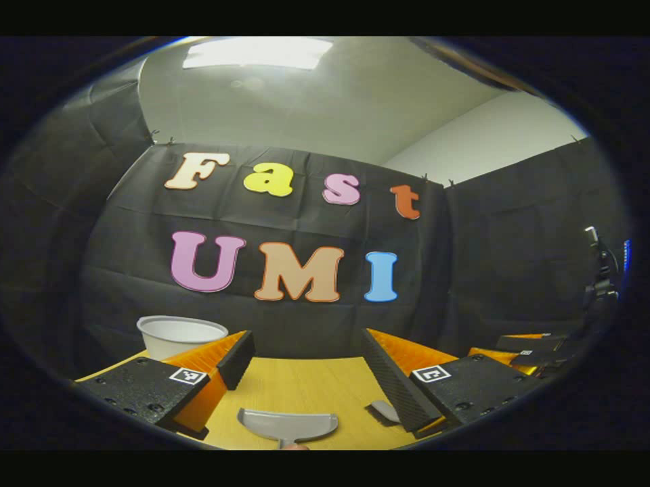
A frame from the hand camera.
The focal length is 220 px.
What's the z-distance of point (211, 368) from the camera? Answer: 3.0 inches
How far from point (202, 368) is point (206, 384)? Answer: 0.6 inches
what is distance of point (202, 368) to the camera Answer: 2.9 inches
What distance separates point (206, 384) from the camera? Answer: 2.4 inches
